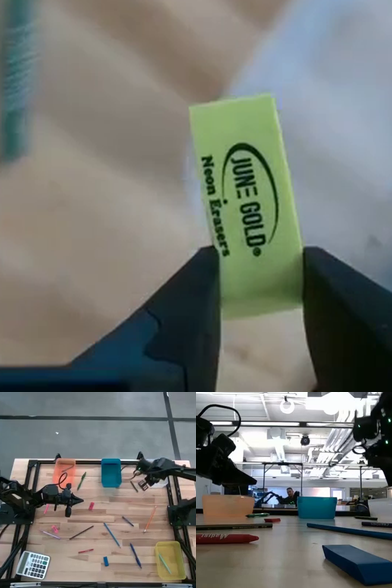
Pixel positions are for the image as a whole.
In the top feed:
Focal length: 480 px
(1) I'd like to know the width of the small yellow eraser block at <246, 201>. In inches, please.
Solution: around 0.7 inches
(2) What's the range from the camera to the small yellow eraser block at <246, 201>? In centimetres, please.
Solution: around 10.3 centimetres
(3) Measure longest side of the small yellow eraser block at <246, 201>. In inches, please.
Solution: around 1.9 inches
